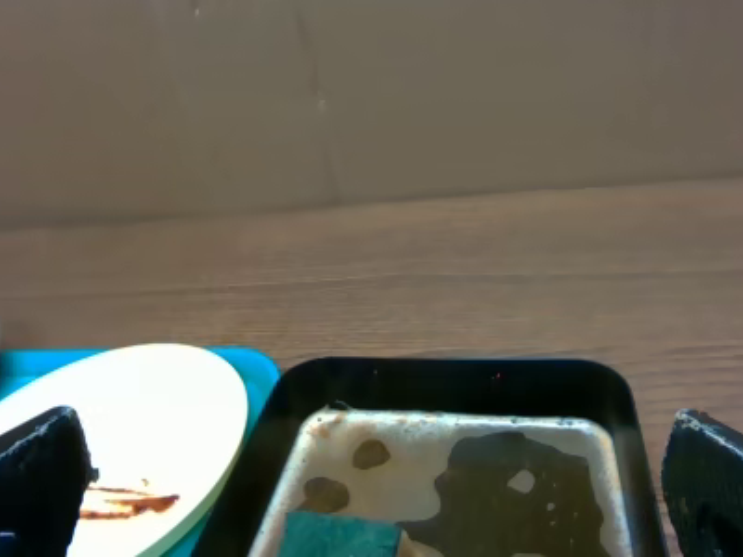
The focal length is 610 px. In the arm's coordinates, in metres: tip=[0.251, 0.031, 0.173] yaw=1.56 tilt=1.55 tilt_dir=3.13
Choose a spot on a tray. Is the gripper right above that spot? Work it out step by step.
Tray: pixel (25, 364)
Spot straight below the gripper: below the image
Error right in the image ≈ -0.290 m
Error up in the image ≈ 0.285 m
Image right, in the arm's axes = (cos(yaw), sin(yaw)) = (cos(1.56), sin(1.56)) = (0.011, 1.000)
Image up, in the arm's axes = (-sin(yaw), cos(yaw)) = (-1.000, 0.011)
Move = error right * image right + error up * image up = -0.290 * (0.011, 1.000) + 0.285 * (-1.000, 0.011) = (-0.288, -0.287) m
Target = tip + move = (0.251, 0.031) + (-0.288, -0.287) = (-0.037, -0.256) m
Length of the move = sqrt((-0.288)^2 + (-0.287)^2) = 0.407 m
Lined up (within 0.02 m)? 0.407 >= 0.02, so no
